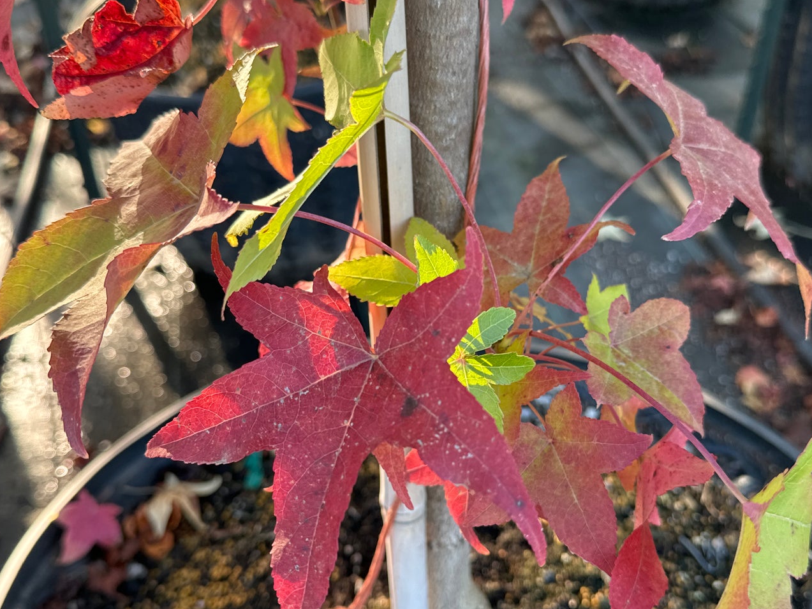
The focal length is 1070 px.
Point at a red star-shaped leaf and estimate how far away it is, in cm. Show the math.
Pixel: (347, 417)
Edge pixels: (188, 461), (479, 303)
Apparent size = sqrt((479 - 188)^2 + (461 - 303)^2) = 331 px
Physical size ≈ 12.2 cm
Distance = focal length * physical size / apparent size = 1070 * 12.2 / 331 = 39.4 cm
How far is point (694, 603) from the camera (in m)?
0.730
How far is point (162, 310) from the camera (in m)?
1.223
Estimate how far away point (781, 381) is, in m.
1.097
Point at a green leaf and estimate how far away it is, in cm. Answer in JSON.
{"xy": [758, 579], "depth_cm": 46.1}
